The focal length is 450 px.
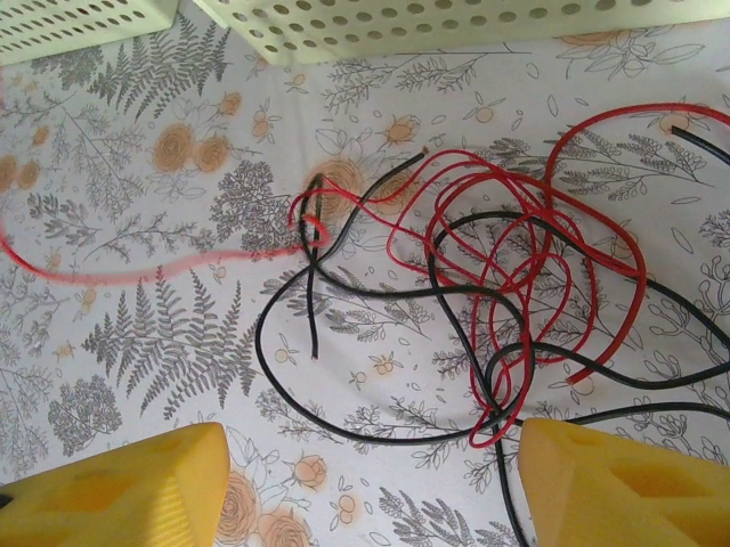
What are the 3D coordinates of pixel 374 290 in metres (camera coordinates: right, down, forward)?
(0.004, 0.009, 0.247)

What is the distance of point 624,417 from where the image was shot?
0.623ft

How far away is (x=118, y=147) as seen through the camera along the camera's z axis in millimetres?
361

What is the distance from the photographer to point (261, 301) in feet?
0.90

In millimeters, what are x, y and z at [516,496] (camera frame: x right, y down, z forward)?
(67, 101, 199)

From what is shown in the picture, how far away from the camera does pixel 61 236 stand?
36.5 cm

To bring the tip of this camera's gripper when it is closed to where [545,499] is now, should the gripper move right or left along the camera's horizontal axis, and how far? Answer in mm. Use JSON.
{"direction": "right", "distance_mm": 32}

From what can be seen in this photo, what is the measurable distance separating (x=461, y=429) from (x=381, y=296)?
0.08 metres

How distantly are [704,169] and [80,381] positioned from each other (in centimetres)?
40.1

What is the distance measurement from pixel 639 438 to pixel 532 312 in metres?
0.07

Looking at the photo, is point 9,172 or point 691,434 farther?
point 9,172

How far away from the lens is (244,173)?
0.991 feet

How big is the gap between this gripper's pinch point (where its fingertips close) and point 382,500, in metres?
0.15

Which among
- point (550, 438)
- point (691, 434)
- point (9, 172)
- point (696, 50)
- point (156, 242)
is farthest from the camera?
point (9, 172)

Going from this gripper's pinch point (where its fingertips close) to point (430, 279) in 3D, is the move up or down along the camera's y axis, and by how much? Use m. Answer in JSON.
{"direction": "up", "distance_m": 0.032}

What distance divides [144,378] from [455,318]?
217 mm

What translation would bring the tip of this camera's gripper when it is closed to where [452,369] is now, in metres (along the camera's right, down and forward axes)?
(0.041, 0.013, 0.129)

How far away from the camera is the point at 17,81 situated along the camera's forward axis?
44.5 centimetres

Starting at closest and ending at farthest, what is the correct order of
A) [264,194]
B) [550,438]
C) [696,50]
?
[550,438], [696,50], [264,194]

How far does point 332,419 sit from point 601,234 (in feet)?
0.54

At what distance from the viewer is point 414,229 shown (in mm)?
246

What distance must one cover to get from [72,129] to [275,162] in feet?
0.76

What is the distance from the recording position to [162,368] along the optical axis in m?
0.29

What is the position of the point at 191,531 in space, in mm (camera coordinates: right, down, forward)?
(-31, 45, 76)

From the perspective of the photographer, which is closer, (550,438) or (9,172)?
(550,438)

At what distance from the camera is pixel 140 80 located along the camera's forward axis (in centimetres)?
36.8

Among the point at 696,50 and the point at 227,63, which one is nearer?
the point at 696,50
